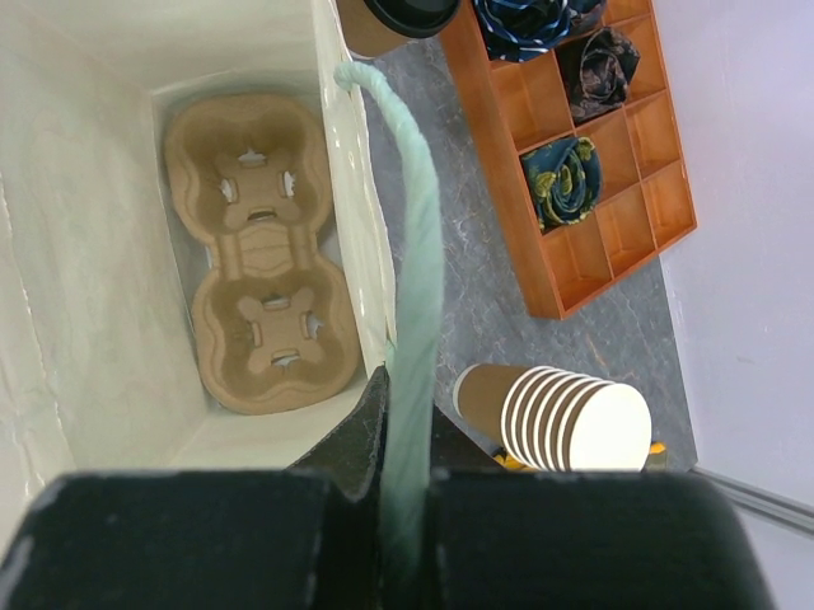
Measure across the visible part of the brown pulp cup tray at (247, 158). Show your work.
Real size ≈ 21.4 cm
Edge pixels: (235, 95), (288, 410)
Size in the image = √((288 − 235)² + (410 − 95)²) = 319 px
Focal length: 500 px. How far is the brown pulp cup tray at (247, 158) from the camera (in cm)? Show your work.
Depth = focal length × real size ÷ size in the image = 500 × 21.4 ÷ 319 = 33.5 cm
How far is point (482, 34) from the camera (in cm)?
44.0
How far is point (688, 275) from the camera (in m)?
0.659
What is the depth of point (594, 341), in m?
0.611
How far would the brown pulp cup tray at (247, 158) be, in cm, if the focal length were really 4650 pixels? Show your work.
Depth = focal length × real size ÷ size in the image = 4650 × 21.4 ÷ 319 = 311.9 cm
